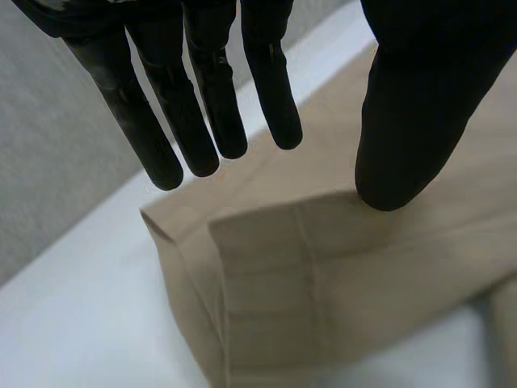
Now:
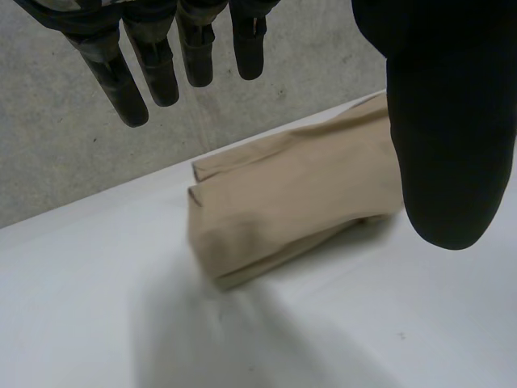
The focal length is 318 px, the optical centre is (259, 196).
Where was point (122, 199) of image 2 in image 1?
[69, 258]
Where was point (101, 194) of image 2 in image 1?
[36, 263]
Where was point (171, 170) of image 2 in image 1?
[119, 196]
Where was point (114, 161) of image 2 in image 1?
[36, 213]
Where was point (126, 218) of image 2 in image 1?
[88, 283]
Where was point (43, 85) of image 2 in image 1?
out of view
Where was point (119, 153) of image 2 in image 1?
[38, 200]
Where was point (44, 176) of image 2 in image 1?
out of view
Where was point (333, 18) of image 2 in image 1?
out of view
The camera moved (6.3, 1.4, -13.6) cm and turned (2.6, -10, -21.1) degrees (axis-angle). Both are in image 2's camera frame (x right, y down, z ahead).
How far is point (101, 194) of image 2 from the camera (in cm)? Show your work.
Match in image 1: (36, 263)
Lens distortion: small
Corrected for the turn = (36, 263) rotated by (-2.6, 10, 21.1) degrees = (98, 203)
Disparity in y = 203 − 194 = 9 px, too small to triangulate
Depth ≈ 63.2 cm
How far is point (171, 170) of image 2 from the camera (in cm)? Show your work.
Match in image 1: (119, 196)
Lens distortion: small
Corrected for the turn = (119, 196) rotated by (-2.6, 10, 21.1) degrees = (186, 172)
Disparity in x = 186 − 171 = 15 px
Pixels from centre = 186 − 259 = -73 px
Depth = (focal length × move right − pixels from centre × move ahead) ÷ disparity = (318 × 6.3 − (-73) × (-13.6)) ÷ 15 = (2003.4 − 992.8) ÷ 15 = 1010.6 ÷ 15 = 67.4 cm
